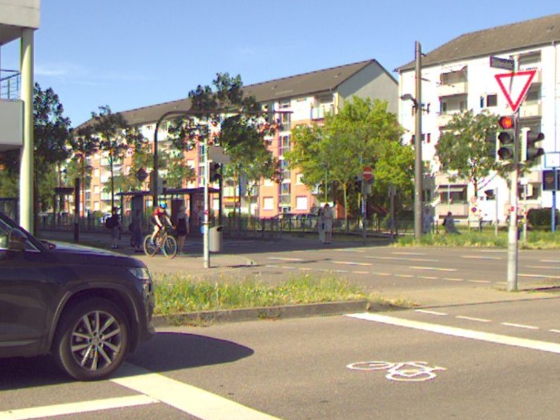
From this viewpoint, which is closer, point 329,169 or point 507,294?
point 507,294

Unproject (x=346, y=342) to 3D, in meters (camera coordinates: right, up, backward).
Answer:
(0.67, -1.36, -8.97)

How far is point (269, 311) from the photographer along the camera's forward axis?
10917 mm

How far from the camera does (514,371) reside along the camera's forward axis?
7962 mm

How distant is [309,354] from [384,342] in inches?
44.7

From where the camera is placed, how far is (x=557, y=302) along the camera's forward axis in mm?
13422

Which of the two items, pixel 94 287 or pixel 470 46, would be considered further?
pixel 470 46

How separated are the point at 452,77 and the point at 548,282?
62628mm

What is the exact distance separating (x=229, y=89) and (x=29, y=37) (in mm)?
22253

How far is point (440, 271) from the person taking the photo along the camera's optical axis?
64.8ft

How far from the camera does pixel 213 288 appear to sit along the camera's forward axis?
11119mm

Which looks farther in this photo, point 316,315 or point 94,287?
point 316,315

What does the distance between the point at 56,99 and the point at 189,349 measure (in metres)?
33.1

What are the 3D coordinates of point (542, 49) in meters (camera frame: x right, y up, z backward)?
(21.00, 12.69, -71.80)

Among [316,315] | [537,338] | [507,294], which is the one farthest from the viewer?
[507,294]

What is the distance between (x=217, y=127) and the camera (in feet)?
155

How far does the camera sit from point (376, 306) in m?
12.1

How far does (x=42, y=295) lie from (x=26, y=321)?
9.9 inches

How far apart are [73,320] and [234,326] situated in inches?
128

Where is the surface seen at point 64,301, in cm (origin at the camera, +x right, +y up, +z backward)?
(-180, -73, -660)

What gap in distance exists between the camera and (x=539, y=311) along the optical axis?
12.3m

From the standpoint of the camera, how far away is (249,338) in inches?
350

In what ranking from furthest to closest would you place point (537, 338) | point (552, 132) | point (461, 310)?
point (552, 132) > point (461, 310) > point (537, 338)
